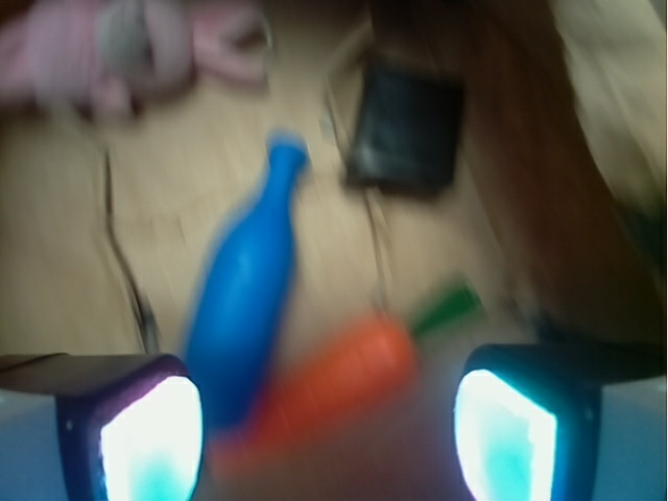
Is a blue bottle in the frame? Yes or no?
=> yes
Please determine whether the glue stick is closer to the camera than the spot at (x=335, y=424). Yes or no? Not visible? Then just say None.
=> None
